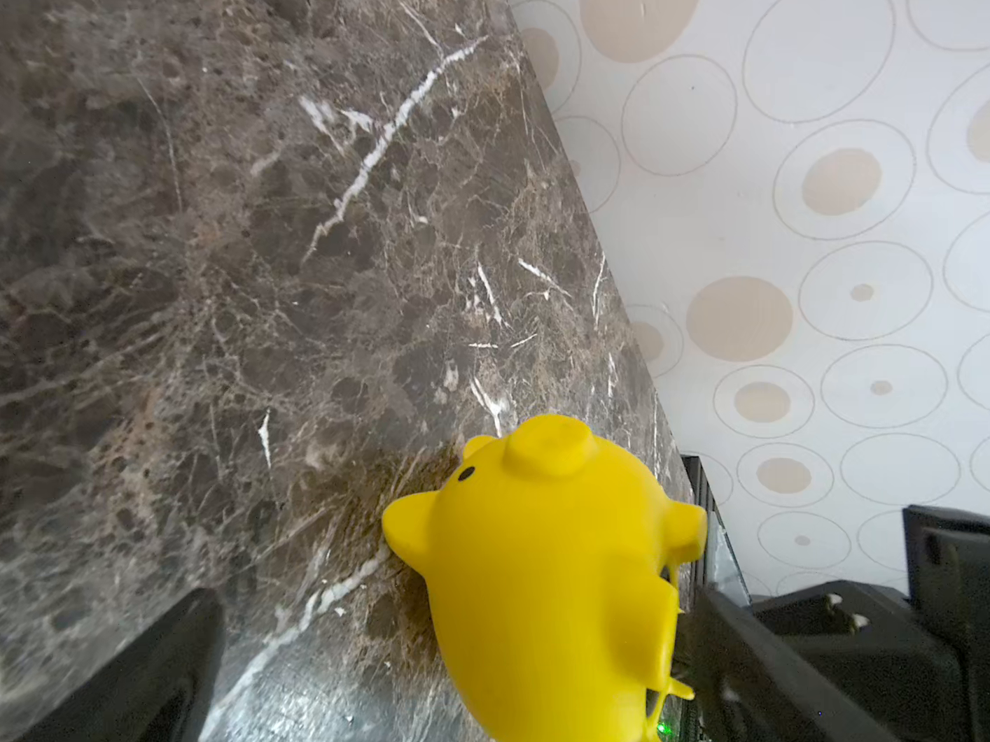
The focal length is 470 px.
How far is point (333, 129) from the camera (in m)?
0.220
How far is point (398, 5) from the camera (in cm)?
28.2
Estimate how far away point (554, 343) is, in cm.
36.0
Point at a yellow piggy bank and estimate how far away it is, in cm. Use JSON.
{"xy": [542, 543], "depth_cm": 15.1}
